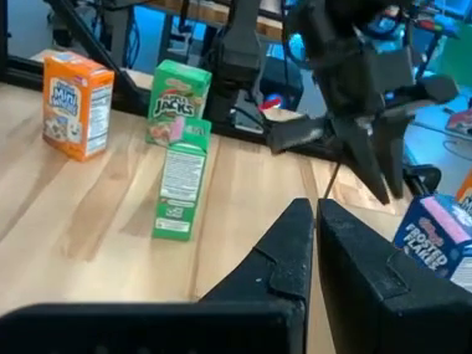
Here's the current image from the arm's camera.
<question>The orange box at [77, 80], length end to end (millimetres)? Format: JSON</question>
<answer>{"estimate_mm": 133}</answer>
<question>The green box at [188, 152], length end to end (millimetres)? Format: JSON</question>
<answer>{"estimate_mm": 137}</answer>
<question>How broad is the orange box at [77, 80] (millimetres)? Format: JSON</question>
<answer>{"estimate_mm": 82}</answer>
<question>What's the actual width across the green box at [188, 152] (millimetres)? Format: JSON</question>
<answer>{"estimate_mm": 37}</answer>
